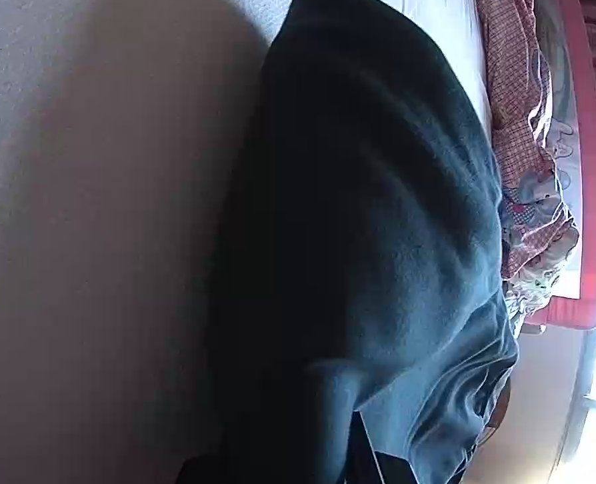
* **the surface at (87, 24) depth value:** 7.4 cm
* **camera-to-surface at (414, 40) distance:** 11.0 cm
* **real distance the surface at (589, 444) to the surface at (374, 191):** 271.9 cm
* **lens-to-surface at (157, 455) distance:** 9.5 cm
